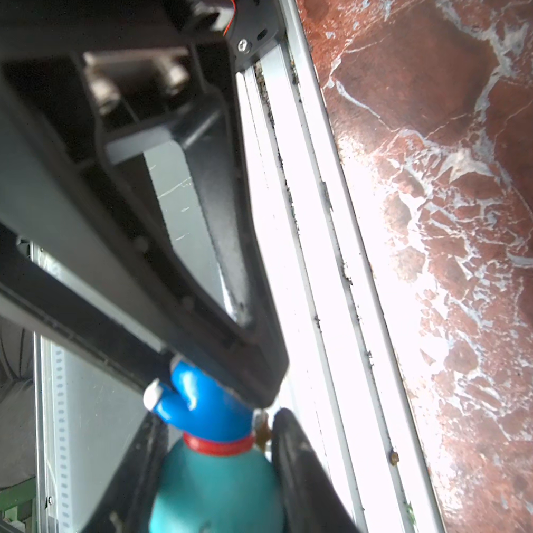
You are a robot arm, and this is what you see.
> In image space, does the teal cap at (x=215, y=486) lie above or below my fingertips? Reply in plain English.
The teal cap at (x=215, y=486) appears below the fingertips in the image.
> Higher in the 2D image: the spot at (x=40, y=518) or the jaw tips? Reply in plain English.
The jaw tips are higher in the 2D image.
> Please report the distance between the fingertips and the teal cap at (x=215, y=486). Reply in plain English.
Measured at the fingertips, my distance to the teal cap at (x=215, y=486) is 2.2 centimeters.
